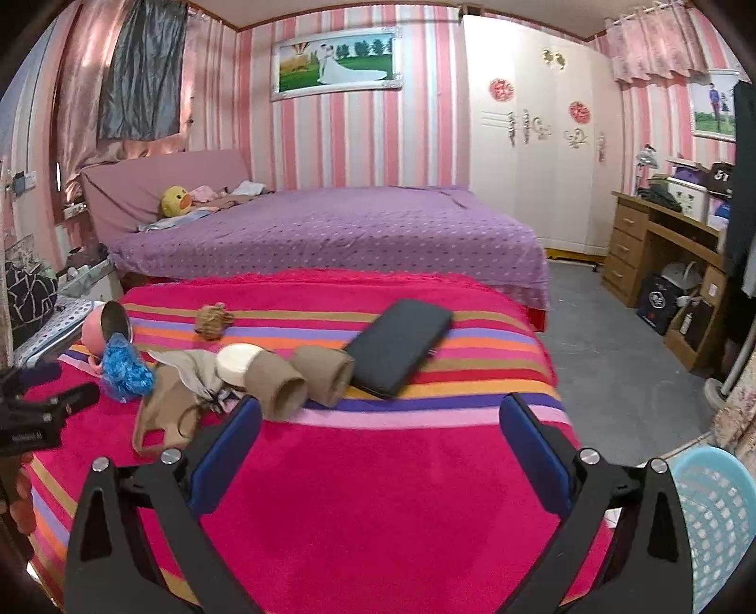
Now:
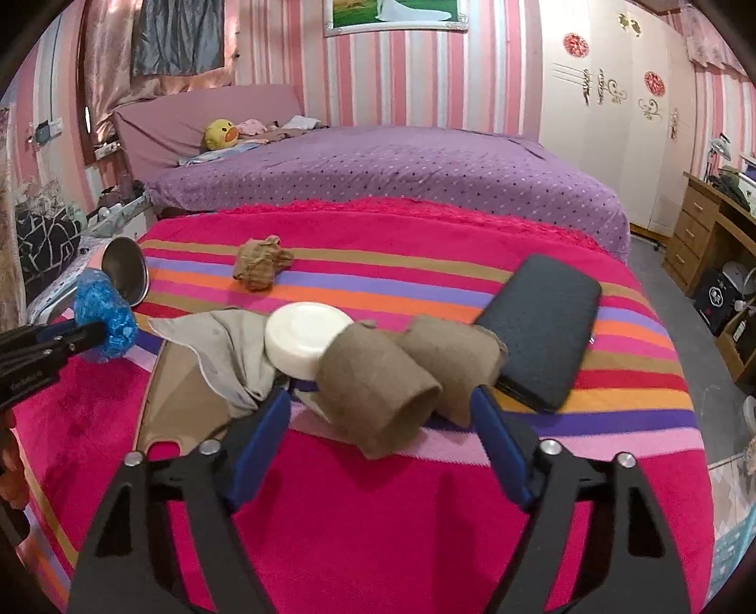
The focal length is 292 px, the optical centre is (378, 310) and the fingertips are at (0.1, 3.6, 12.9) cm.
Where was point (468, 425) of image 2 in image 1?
[330, 405]
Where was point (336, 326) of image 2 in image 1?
[256, 356]
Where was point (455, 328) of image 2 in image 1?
[323, 350]
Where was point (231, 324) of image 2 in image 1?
[196, 356]
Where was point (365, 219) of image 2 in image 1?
[284, 287]
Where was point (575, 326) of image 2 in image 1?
[418, 343]
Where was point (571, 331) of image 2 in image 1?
[413, 347]
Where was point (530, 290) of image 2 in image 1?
[390, 324]
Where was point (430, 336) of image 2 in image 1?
[306, 355]
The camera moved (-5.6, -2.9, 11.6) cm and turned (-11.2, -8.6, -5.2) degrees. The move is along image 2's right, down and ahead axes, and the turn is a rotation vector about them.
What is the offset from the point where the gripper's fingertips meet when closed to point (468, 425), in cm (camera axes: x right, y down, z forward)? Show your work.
Same point in image 1: (330, 405)
Lens distortion: too large to triangulate
Estimated depth ~ 13.8 cm
Right of the camera ~ 4.6 cm
Down from the camera ~ 6.0 cm
Offset = (right, down, depth) - fingertips = (4.6, 6.0, 13.8) - (0.1, 3.6, 12.9) = (4.5, 2.4, 0.9) cm
Between the fingers? no
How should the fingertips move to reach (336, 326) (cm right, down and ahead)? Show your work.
Same point in image 1: (256, 356)
Lens distortion: too large to triangulate
Estimated depth ~ 17.5 cm
Right of the camera = (x - centre x) * depth / focal length = (336 - 378) * 17.5 / 292 = -2.5 cm
Down from the camera = (y - centre y) * depth / focal length = (326 - 310) * 17.5 / 292 = 1.0 cm
Offset = (right, down, depth) - fingertips = (-2.5, 1.0, 17.5) - (0.1, 3.6, 12.9) = (-2.6, -2.6, 4.6) cm
Between the fingers? no
